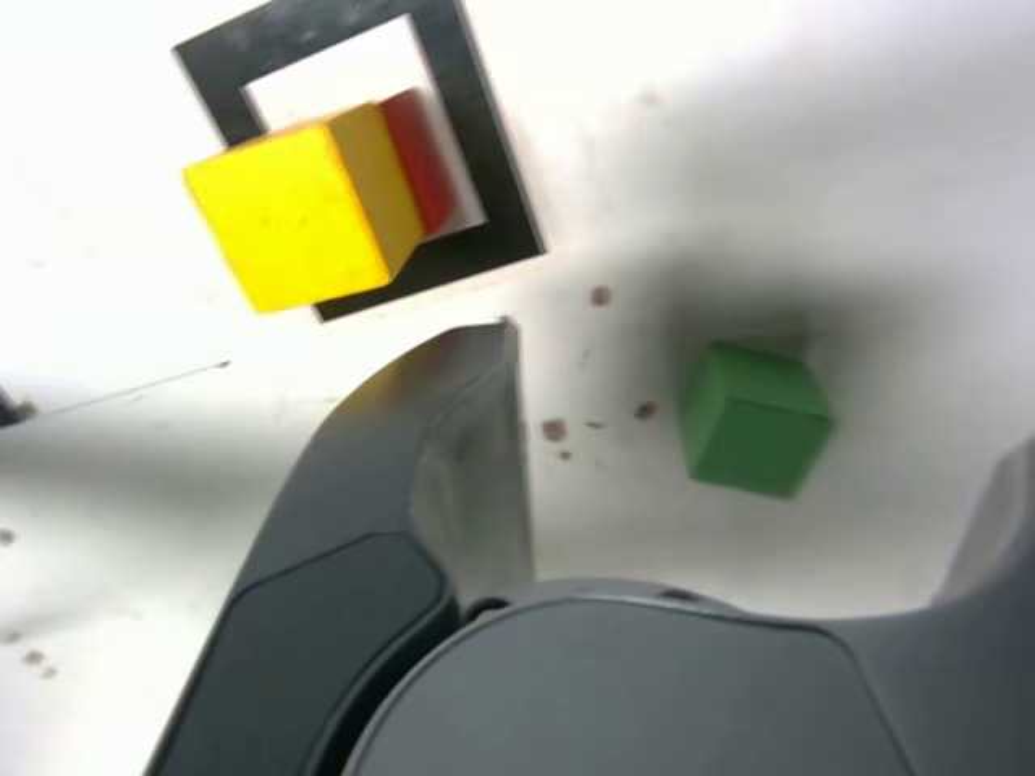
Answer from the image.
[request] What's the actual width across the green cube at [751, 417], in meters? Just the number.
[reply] 0.057
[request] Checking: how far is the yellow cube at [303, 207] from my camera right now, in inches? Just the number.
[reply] 5.9
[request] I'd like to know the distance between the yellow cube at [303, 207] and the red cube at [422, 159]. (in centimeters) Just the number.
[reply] 6.4
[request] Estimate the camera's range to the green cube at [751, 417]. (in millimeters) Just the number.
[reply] 219
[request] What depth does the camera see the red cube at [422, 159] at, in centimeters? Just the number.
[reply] 20.1
